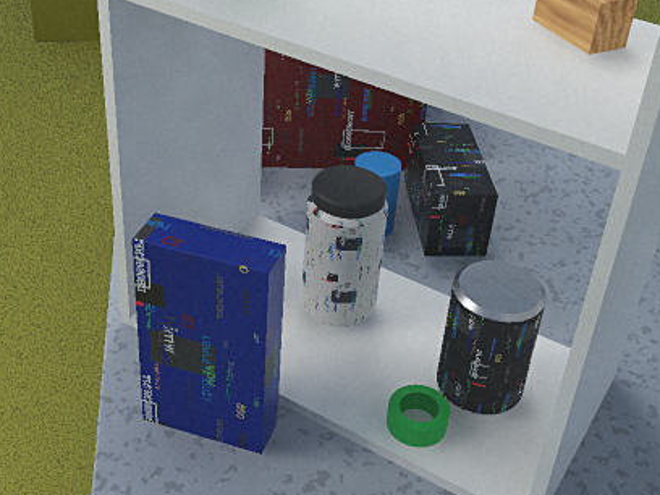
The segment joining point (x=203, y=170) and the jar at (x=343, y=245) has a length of 0.159 meters.
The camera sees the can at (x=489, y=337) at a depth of 0.726 meters.
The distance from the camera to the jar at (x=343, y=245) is 0.794 meters.
